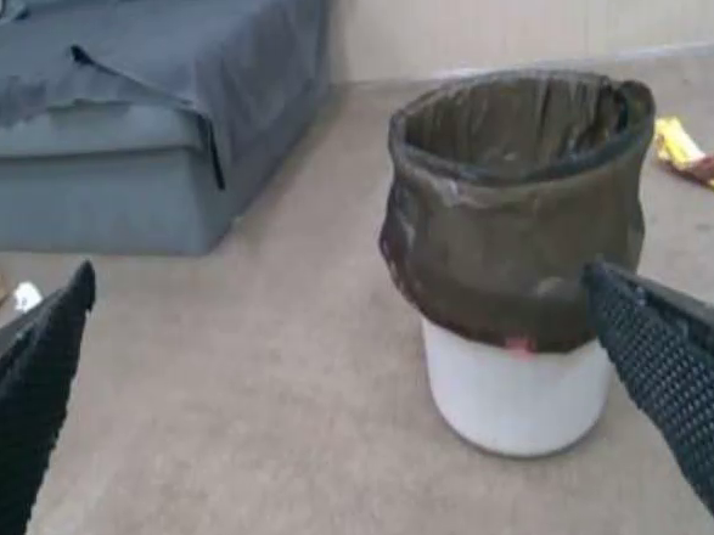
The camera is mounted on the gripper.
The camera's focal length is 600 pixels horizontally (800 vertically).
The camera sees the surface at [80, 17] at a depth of 146.6 centimeters.
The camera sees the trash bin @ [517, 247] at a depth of 53.8 centimeters.
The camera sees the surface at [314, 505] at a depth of 65.1 centimeters.
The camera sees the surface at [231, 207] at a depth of 119.9 centimeters.
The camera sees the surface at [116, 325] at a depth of 96.5 centimeters.
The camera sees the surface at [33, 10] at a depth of 174.3 centimeters.
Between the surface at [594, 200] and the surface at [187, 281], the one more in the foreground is the surface at [594, 200].
